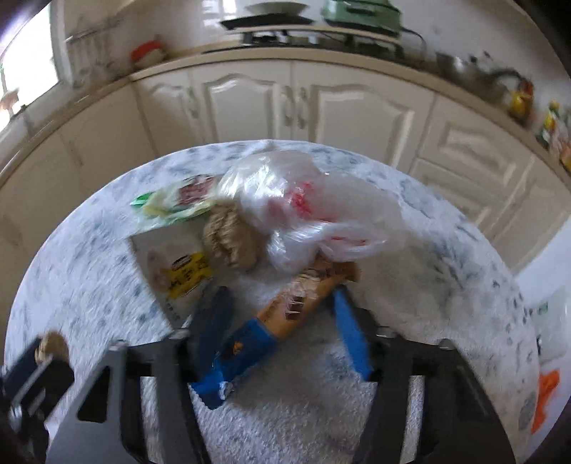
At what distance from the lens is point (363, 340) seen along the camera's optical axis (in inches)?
2.87

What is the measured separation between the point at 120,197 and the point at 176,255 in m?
0.138

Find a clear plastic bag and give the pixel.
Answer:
(303, 207)

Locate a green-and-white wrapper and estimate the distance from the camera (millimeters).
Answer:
[171, 203], 138 millimeters

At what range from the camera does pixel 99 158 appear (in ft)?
2.282

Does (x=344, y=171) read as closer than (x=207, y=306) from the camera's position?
No

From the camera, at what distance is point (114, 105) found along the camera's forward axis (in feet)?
2.116

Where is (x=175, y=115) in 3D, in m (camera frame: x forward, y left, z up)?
(0.764, 0.448, 0.503)

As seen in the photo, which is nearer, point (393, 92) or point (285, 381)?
point (285, 381)

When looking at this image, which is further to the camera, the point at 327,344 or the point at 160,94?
the point at 160,94

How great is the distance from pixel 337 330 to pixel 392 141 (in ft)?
1.968

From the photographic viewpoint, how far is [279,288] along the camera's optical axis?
12.4 cm

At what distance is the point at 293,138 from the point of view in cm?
66.5

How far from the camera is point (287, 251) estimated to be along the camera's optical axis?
0.108 metres

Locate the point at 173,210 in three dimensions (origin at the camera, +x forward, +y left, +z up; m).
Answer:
(0.134, 0.071, 0.016)

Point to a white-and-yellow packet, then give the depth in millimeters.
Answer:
(175,264), 109 millimeters

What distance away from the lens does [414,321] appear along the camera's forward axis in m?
0.106

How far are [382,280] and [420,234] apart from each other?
58 mm

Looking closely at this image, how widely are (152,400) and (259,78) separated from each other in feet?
2.352

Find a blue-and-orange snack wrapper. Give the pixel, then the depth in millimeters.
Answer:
(286, 311), 104 millimeters

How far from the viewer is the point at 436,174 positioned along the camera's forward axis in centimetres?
52.9
